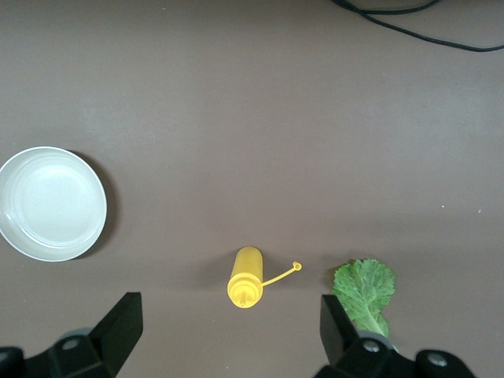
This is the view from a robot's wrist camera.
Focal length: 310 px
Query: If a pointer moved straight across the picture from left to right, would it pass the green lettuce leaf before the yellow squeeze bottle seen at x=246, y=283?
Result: No.
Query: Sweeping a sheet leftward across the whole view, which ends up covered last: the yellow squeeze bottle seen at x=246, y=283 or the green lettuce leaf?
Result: The yellow squeeze bottle.
